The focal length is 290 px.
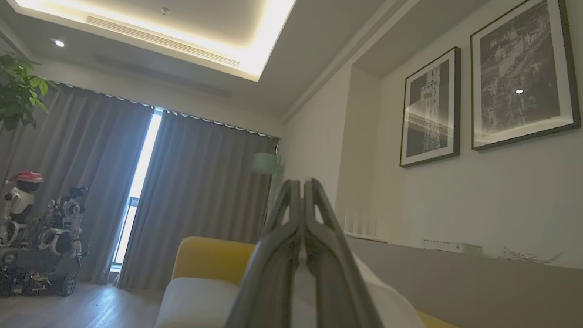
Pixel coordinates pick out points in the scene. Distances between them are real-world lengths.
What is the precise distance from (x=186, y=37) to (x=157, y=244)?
2.253 metres

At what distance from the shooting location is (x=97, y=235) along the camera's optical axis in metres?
3.077

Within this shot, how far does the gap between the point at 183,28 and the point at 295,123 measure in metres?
1.490

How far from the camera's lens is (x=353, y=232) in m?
1.832

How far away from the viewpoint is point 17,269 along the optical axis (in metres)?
2.329

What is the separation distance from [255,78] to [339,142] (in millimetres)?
1414

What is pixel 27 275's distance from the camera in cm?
234.1

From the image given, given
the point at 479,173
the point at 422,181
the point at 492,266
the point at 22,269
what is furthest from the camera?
the point at 22,269

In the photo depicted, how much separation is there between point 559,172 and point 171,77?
139.05 inches

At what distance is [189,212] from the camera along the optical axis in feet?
11.280

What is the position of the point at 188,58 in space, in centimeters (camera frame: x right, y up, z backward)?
(-103.1, 105.7, -287.7)

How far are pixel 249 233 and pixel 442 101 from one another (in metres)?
2.767

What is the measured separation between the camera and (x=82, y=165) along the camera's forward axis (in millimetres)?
3151

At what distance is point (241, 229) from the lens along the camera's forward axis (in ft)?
11.798

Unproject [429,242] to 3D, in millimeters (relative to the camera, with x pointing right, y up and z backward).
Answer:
(583, -333, -1192)

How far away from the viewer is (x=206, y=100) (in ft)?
12.093

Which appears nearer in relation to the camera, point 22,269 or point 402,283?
point 402,283

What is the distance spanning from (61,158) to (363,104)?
3.199m

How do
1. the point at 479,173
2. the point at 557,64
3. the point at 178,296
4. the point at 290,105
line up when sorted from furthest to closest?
the point at 290,105, the point at 178,296, the point at 479,173, the point at 557,64

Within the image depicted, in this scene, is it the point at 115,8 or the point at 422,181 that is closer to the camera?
the point at 422,181

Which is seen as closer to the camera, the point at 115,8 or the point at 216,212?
the point at 115,8

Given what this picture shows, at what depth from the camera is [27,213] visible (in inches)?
107.76

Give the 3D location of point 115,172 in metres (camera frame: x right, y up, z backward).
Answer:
(-1.977, -0.099, -3.244)
